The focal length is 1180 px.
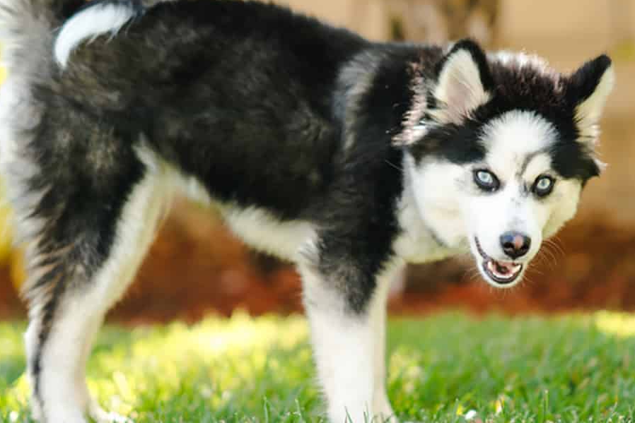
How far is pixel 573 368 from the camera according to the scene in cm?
441

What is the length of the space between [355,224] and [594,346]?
4.87 feet

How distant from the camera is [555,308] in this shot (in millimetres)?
6699

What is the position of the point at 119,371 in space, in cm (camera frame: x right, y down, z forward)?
(-78, 63, 464)

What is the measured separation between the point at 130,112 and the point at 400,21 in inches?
121

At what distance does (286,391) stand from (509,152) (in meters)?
1.37

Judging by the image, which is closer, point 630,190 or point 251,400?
point 251,400

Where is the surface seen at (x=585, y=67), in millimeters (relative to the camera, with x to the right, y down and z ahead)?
(795, -428, 3530)

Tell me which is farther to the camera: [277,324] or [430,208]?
[277,324]

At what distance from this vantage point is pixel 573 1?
781 centimetres

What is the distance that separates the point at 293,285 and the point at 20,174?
3315mm

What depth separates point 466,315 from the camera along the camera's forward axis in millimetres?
6073

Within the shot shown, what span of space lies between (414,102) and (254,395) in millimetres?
1265

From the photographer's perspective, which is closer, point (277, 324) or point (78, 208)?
point (78, 208)

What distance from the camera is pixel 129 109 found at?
3858 millimetres

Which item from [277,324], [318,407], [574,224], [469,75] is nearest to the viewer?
[469,75]

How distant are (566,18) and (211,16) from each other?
14.4ft

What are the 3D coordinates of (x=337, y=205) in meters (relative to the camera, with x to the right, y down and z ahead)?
(0.06, -0.02, 3.68)

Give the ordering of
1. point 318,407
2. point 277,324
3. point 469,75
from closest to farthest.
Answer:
point 469,75 → point 318,407 → point 277,324

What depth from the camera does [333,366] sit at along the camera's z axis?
3655 mm

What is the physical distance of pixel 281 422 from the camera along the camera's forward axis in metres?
3.59

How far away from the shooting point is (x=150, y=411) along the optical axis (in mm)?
4012

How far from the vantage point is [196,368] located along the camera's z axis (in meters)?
4.62
